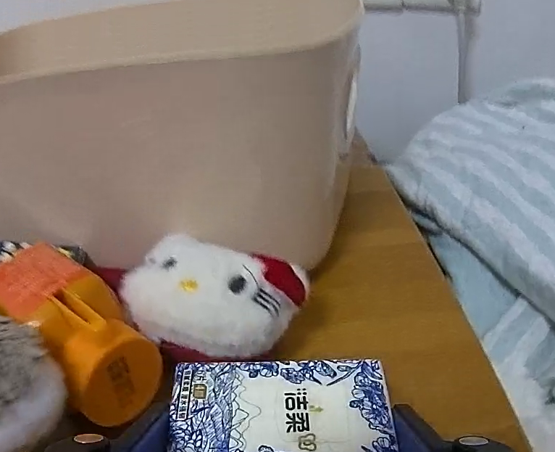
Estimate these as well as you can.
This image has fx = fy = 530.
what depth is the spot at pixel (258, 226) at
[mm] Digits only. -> 235
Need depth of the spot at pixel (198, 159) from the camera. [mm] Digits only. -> 219
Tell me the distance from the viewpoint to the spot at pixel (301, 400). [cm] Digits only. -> 13
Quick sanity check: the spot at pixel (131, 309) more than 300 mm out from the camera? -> no
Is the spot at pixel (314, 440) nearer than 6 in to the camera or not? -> yes
